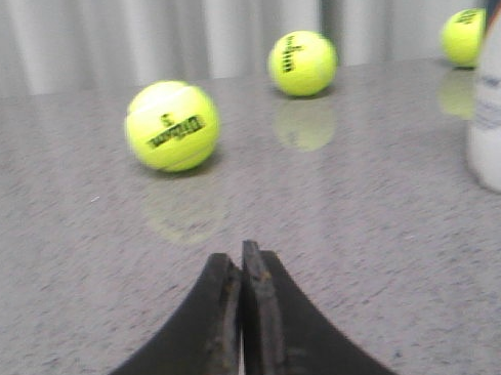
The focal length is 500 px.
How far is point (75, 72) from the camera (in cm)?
64.7
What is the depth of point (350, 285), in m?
0.25
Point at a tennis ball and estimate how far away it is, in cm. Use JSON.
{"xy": [171, 121], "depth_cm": 35.5}
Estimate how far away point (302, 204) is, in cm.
32.6
